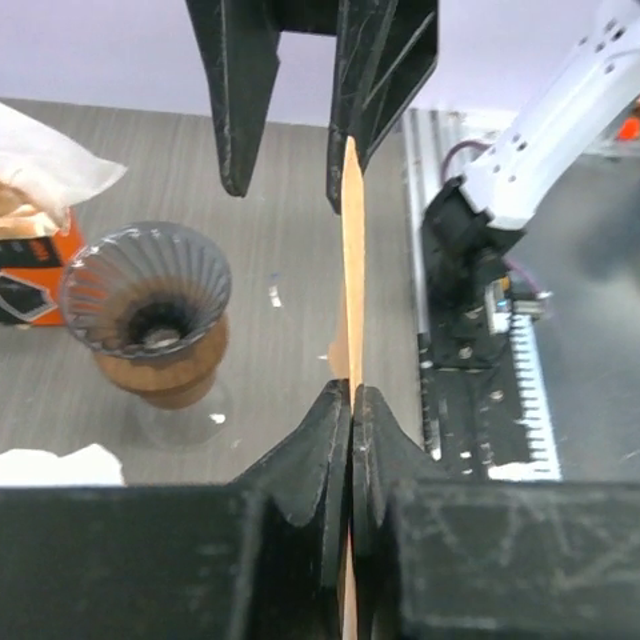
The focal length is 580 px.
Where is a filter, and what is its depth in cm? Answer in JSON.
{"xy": [148, 280], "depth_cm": 42.7}
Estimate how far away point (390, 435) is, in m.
0.103
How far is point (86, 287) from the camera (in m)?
0.391
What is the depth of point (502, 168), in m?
0.500
